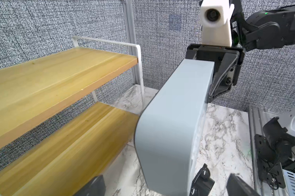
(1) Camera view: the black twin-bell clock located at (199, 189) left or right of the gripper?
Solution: Right for the black twin-bell clock located at (199, 189).
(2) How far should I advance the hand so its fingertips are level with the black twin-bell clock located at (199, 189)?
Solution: The black twin-bell clock located at (199, 189) is 128 mm ahead.
